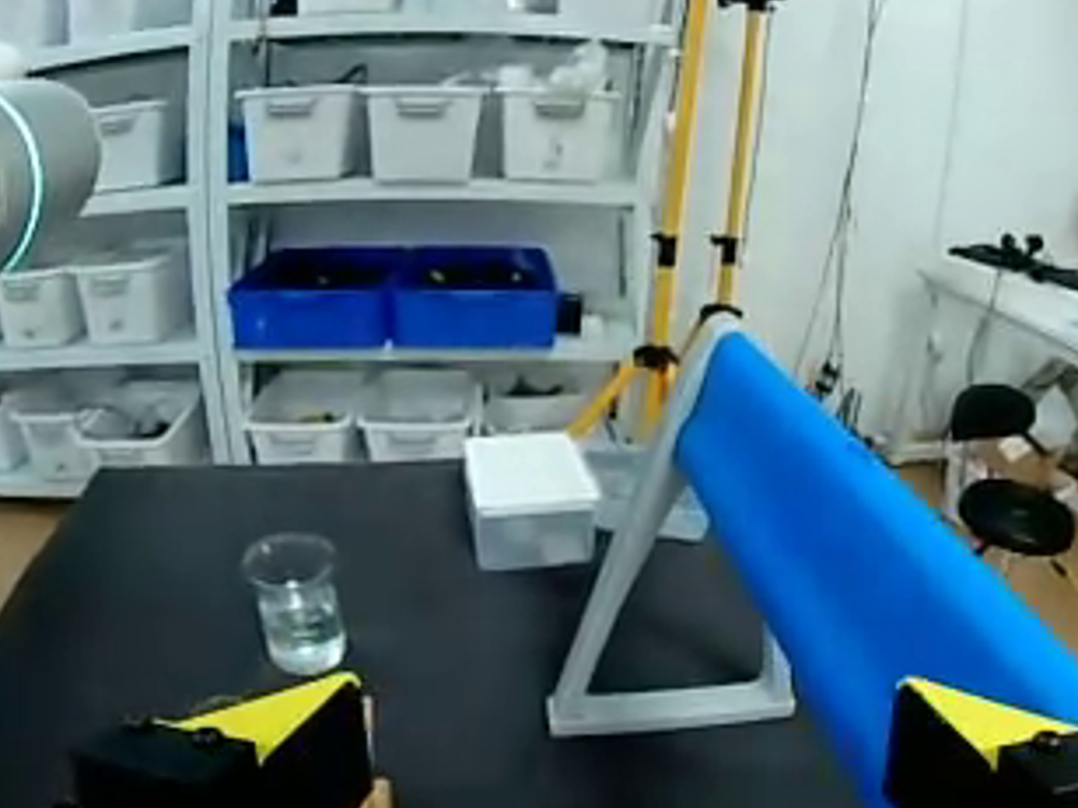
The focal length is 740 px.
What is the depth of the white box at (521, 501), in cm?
60.5
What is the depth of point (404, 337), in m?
1.77
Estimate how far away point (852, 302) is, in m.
2.67
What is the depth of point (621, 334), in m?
2.05
